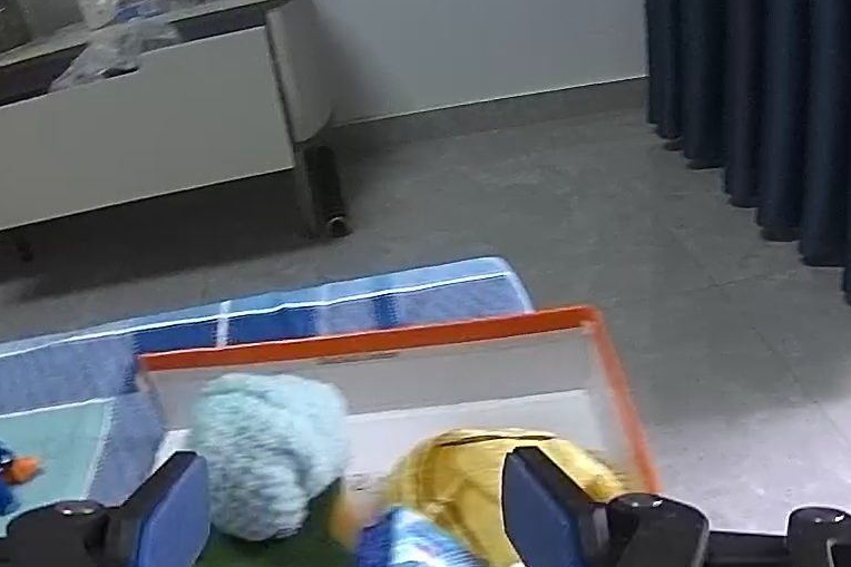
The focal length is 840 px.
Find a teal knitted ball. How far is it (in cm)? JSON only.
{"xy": [269, 439], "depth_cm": 27.7}
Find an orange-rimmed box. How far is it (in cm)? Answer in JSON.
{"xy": [535, 369], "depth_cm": 40.1}
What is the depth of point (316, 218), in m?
1.479
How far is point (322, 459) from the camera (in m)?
0.291
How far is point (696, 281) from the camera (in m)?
1.163
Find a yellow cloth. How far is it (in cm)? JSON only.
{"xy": [448, 479], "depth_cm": 31.1}
